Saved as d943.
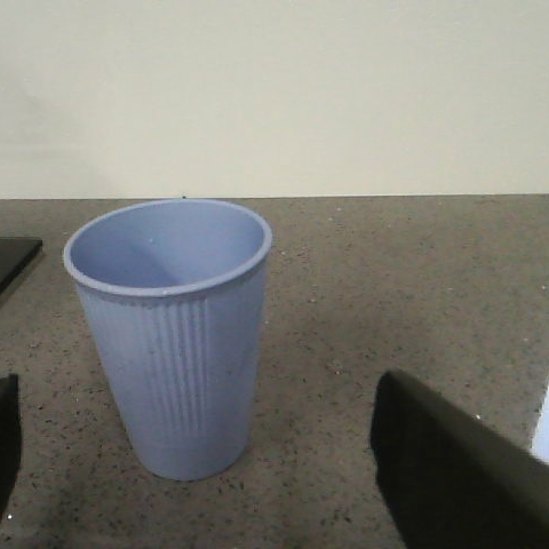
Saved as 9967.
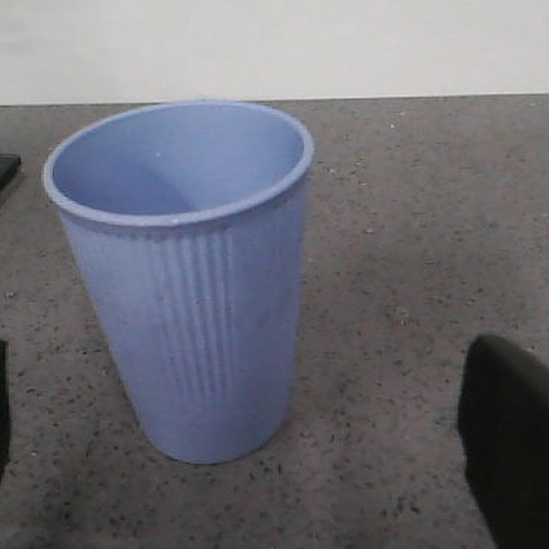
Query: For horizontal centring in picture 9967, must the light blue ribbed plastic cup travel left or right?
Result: right
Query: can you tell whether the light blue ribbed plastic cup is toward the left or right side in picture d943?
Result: left
